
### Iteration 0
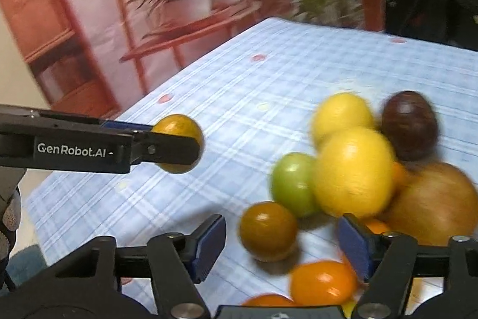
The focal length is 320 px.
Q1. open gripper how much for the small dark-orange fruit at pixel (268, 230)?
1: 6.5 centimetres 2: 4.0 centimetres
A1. 2


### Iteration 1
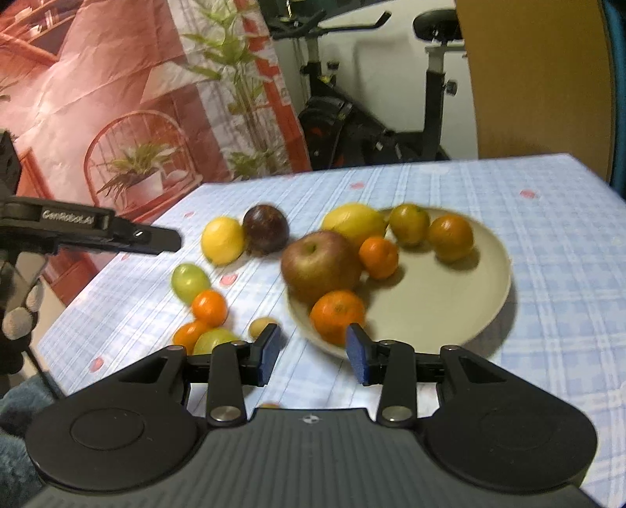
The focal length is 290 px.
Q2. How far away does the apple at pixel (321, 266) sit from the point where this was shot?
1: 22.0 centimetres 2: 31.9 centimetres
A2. 1

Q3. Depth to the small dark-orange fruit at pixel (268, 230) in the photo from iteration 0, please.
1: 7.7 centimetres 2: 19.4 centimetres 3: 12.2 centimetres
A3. 2

